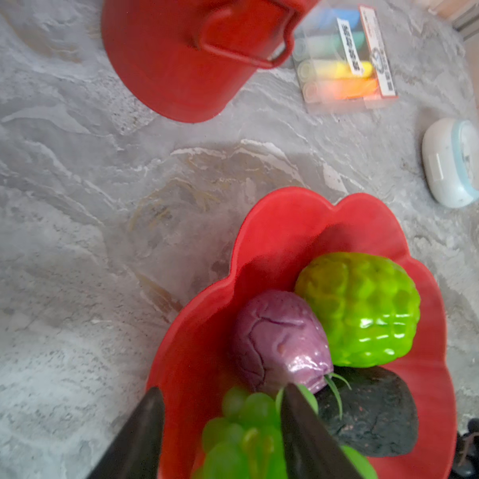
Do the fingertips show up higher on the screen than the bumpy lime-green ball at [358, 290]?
no
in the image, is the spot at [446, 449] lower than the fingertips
yes
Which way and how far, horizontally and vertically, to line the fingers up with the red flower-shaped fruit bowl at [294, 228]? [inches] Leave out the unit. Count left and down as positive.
[-1.9, -0.8]
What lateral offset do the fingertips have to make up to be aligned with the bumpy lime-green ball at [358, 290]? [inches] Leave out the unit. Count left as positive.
-3.1
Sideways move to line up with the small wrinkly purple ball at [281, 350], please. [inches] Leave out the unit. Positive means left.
-1.2
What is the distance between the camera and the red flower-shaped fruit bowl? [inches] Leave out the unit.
6.7
